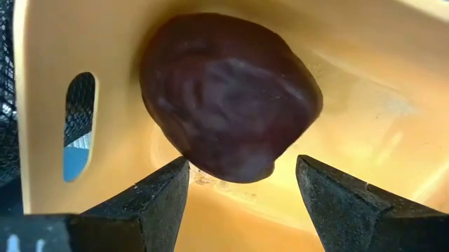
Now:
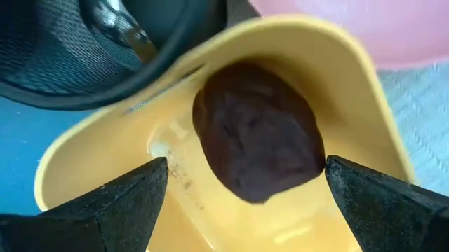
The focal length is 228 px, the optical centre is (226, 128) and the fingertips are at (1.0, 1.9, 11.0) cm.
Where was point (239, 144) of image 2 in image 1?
[195, 124]
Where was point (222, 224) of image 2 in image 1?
[284, 196]
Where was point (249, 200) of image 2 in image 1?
[249, 181]
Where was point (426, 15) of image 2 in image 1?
out of view
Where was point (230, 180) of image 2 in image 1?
[213, 169]
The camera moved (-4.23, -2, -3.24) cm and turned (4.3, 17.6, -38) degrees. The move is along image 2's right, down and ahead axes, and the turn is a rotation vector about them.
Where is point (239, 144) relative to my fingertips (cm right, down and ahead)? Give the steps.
Match in image 1: (195, 124)
Lens distortion: small
Corrected for the turn = (195, 124) rotated by (-4.3, -17.6, 38) degrees = (128, 97)
Shift in x = 128 − 239 = -111 px
Pixels from centre = 128 − 226 = -98 px
Depth = (focal length × move right − pixels from centre × move ahead) / shift = (228 × (-4.23) − (-98) × (-3.24)) / (-111) = (-964.44 − 317.52) / (-111) = -1281.96 / (-111) = 11.5 cm
Right of the camera = (x − centre x) × depth / focal length = (239 − 226) × 11.5 / 228 = 0.7 cm
Down from the camera = (y − centre y) × depth / focal length = (144 − 128) × 11.5 / 228 = 0.8 cm
Offset = (right, down, depth) − fingertips = (0.7, 0.8, 11.5) − (1.0, 1.9, 11.0) = (-0.3, -1.1, 0.5) cm
Between the fingers? maybe
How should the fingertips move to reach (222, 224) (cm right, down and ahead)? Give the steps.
Match in image 1: (284, 196)
Lens distortion: small
Corrected for the turn = (284, 196) rotated by (-4.3, -17.6, 38) degrees = (157, 213)
Shift in x = 157 − 222 = -65 px
Pixels from centre = 157 − 226 = -69 px
Depth = (focal length × move right − pixels from centre × move ahead) / shift = (228 × (-4.23) − (-69) × (-3.24)) / (-65) = (-964.44 − 223.56) / (-65) = -1188 / (-65) = 18.3 cm
Right of the camera = (x − centre x) × depth / focal length = (222 − 226) × 18.3 / 228 = -0.3 cm
Down from the camera = (y − centre y) × depth / focal length = (224 − 128) × 18.3 / 228 = 7.7 cm
Offset = (right, down, depth) − fingertips = (-0.3, 7.7, 18.3) − (1.0, 1.9, 11.0) = (-1.3, 5.8, 7.3) cm
Between the fingers? no
